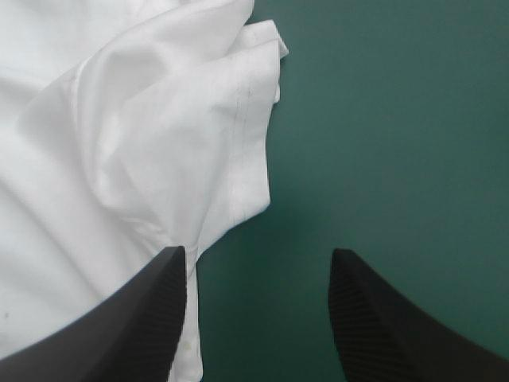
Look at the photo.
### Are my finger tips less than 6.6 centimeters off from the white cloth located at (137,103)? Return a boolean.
false

